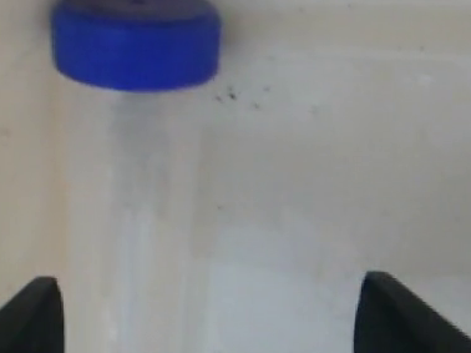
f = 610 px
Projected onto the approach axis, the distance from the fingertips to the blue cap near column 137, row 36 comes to 1.0 centimetres.
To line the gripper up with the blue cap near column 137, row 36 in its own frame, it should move 1.3 centimetres left and 5.4 centimetres up.
